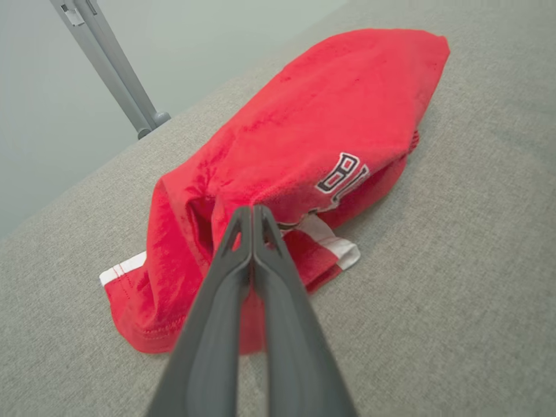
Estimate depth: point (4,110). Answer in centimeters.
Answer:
Maybe 42.2 centimetres.
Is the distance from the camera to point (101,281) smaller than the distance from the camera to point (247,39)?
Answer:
yes
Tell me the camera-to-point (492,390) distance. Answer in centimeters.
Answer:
Close to 14.8 centimetres.
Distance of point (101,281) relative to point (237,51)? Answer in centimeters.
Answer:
roughly 69.1 centimetres
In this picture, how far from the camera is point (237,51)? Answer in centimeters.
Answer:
Maybe 71.4 centimetres.
